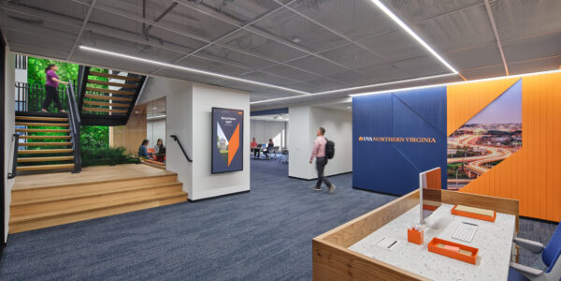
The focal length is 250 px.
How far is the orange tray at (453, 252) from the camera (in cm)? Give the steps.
Edges: (428, 243), (478, 257)
Actual size ≈ 33.4 cm
Size in pixels = sqrt((478 - 428)^2 + (257 - 243)^2) = 52 px
Distance = focal length * actual size / size in pixels = 250 * 33.4 / 52 = 160.6 cm
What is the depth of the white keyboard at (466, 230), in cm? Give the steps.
Edges: (456, 228), (475, 235)
Actual size ≈ 15.9 cm
Size in pixels = sqrt((475 - 456)^2 + (235 - 228)^2) = 20 px
Distance = focal length * actual size / size in pixels = 250 * 15.9 / 20 = 198.8 cm
